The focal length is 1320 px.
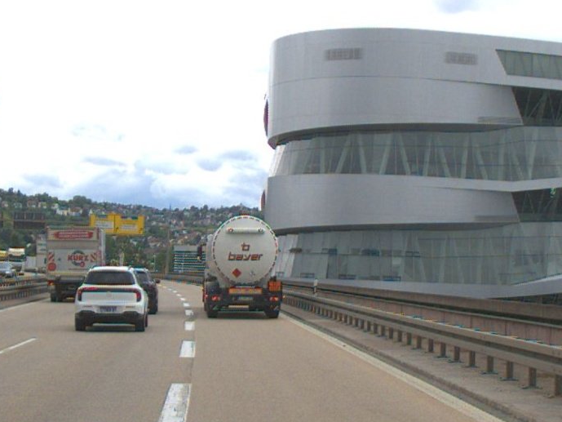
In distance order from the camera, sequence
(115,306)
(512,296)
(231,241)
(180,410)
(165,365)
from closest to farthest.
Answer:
(180,410) → (165,365) → (512,296) → (115,306) → (231,241)

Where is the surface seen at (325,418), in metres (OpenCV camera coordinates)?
(0.47, 2.14, 14.29)

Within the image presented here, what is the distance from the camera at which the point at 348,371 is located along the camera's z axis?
20707mm

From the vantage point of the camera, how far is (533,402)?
1551 cm

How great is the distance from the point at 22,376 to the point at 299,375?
4.17m

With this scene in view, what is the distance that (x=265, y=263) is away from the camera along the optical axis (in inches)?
1743

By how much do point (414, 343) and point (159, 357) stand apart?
21.6ft

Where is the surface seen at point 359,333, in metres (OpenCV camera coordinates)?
(1.89, 2.84, 32.05)

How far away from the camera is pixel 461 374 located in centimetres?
1971

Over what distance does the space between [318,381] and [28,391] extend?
437cm

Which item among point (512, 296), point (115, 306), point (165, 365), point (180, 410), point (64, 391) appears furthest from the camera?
point (115, 306)

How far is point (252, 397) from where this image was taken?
54.1 ft

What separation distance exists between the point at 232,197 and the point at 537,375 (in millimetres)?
26899

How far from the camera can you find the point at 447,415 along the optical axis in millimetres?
14675

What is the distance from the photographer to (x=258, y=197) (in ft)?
146

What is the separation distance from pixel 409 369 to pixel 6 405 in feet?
27.6

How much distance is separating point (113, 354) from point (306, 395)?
26.9ft

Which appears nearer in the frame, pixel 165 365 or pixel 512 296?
pixel 165 365

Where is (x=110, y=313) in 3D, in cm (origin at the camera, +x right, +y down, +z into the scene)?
(-434, 248, 3334)

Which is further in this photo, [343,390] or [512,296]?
[512,296]

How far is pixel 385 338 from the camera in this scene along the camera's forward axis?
29.8m

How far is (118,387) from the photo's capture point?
17.5 meters

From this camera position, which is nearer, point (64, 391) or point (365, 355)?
point (64, 391)
